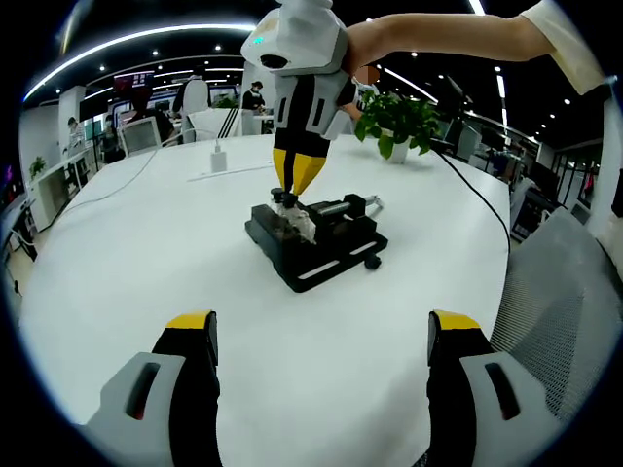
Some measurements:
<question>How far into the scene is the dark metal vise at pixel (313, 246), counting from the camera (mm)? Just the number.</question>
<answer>216</answer>
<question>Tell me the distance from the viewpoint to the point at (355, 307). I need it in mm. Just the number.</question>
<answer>181</answer>
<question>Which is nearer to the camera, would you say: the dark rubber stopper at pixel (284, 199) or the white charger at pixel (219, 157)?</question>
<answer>dark rubber stopper</answer>
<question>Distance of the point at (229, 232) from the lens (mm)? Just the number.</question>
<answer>259</answer>
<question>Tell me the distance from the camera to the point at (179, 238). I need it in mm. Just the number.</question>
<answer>231</answer>
